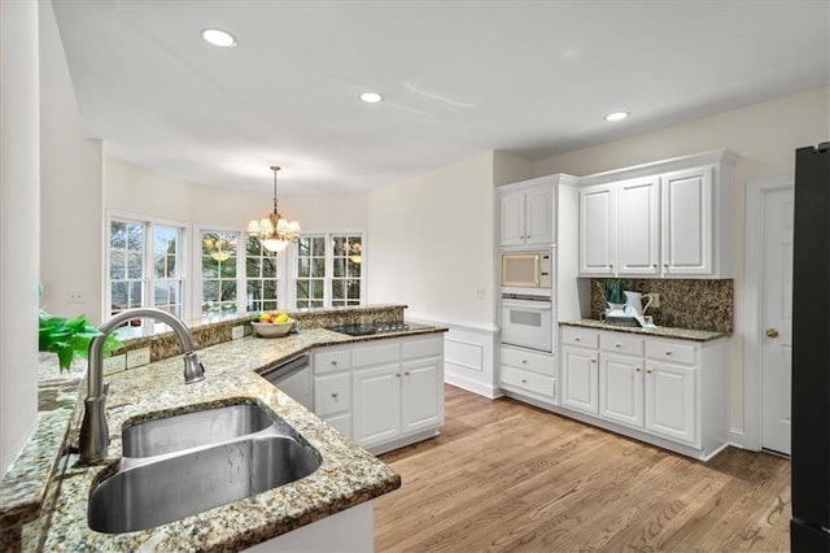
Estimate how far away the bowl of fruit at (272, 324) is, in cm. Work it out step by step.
Edges: (251, 325), (295, 321)
True size ≈ 32.2 cm
Apparent size = √((295 - 251)² + (325 - 321)²) = 44 px
Focal length ≈ 410 px
Distance from the camera = focal length · true size / apparent size = 410 · 32.2 / 44 = 300.0 cm
